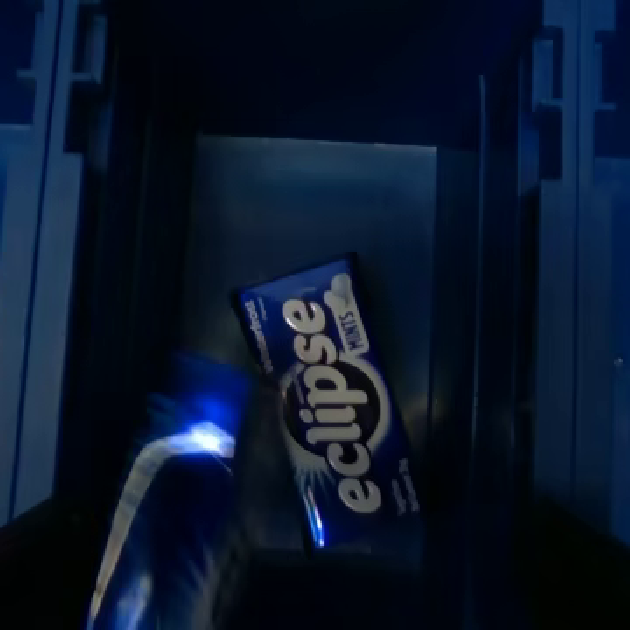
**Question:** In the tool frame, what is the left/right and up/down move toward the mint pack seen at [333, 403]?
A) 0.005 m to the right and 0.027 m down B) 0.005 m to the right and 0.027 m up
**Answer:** A) 0.005 m to the right and 0.027 m down

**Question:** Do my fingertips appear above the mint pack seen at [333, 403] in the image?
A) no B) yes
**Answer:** A) no

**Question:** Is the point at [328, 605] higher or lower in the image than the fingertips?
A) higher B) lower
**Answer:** B) lower

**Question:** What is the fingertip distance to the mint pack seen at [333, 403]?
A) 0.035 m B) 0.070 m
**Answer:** B) 0.070 m

